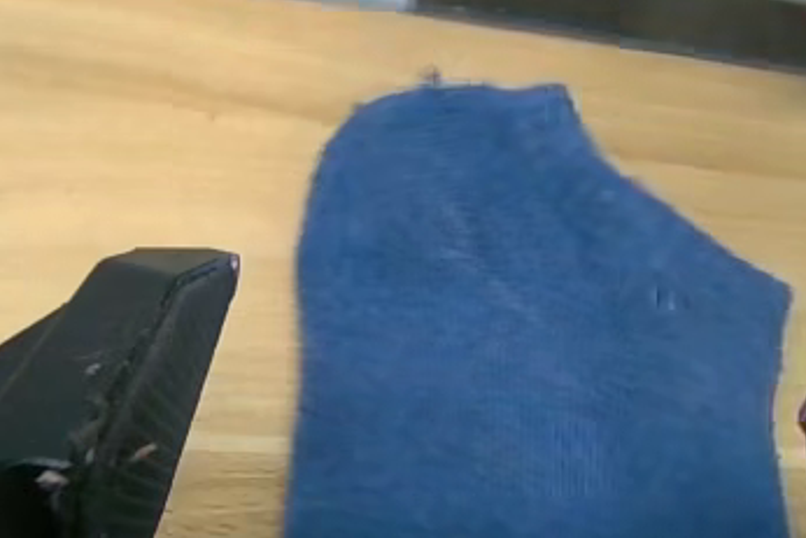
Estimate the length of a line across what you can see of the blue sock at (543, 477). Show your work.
True span ≈ 8.6 cm
Edge pixels: (292, 477), (776, 477)
Apparent span = 776 − 292 = 484 px
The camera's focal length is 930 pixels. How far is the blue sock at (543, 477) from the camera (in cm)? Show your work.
Distance from the camera = focal length × true span / apparent span = 930 × 8.6 / 484 = 16.5 cm
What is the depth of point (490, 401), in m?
0.17
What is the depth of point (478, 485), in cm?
15.7
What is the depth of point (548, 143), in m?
0.20
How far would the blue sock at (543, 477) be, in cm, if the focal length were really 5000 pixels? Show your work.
Distance from the camera = focal length × true span / apparent span = 5000 × 8.6 / 484 = 88.8 cm
